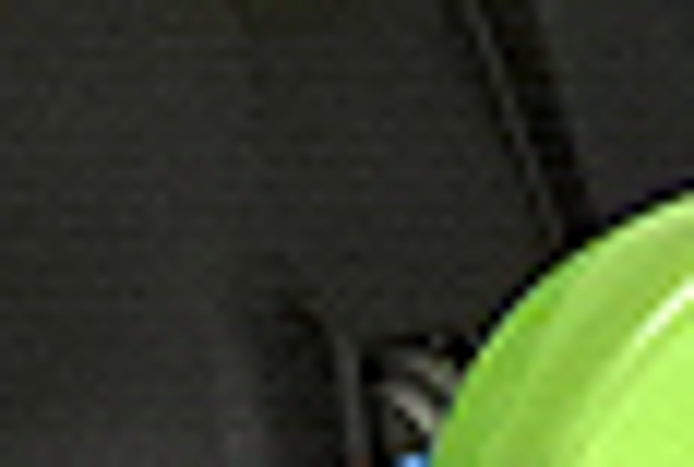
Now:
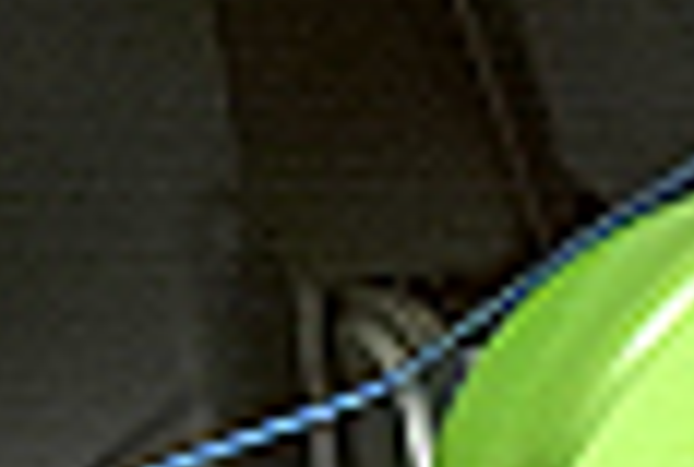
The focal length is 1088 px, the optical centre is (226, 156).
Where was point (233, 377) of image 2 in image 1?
[274, 445]
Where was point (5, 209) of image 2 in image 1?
[47, 275]
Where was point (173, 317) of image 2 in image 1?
[213, 381]
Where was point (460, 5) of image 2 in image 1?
[490, 57]
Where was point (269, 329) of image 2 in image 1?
[309, 393]
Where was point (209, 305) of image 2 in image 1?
[248, 368]
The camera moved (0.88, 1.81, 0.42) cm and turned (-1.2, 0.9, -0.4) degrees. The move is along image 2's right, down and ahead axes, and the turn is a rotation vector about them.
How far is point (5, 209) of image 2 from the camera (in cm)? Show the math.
In image 1: (47, 275)
Lens distortion: small
Without the rotation = (47, 275) rotated by (1.2, -0.9, 0.4) degrees = (29, 251)
Disparity in y = 251 - 209 = 42 px
Pixels from centre = 251 - 156 = 95 px
Depth = (focal length · move down - pixels from centre · move ahead) / disparity = (1088 · 1.81 - 95 · 0.42) / 42 = (1969.28 - 39.9) / 42 = 1929.38 / 42 = 45.9 cm
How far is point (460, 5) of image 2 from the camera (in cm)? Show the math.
In image 1: (490, 57)
Lens distortion: small
Without the rotation = (490, 57) rotated by (1.2, -0.9, 0.4) degrees = (473, 36)
Disparity in y = 36 - 5 = 31 px
Pixels from centre = 36 - 156 = -120 px
Depth = (focal length · move down - pixels from centre · move ahead) / disparity = (1088 · 1.81 - (-120) · 0.42) / 31 = (1969.28 - (-50.4)) / 31 = 2019.68 / 31 = 65.2 cm
